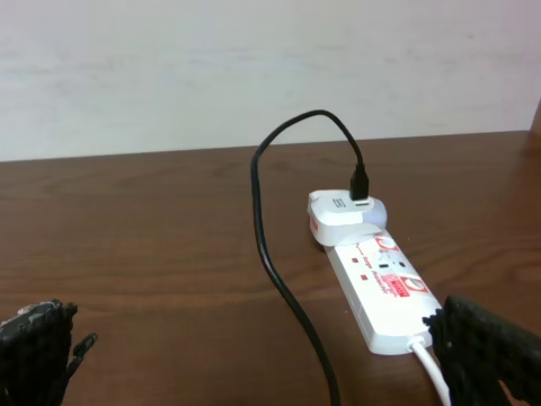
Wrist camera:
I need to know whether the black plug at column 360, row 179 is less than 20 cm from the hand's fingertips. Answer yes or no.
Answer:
No.
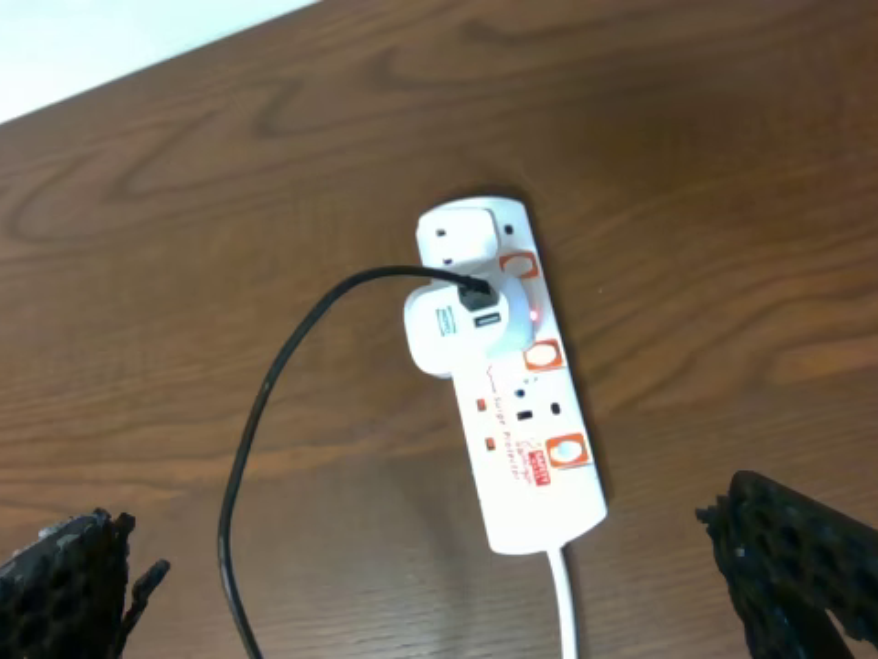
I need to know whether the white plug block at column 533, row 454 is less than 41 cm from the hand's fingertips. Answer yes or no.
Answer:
Yes.
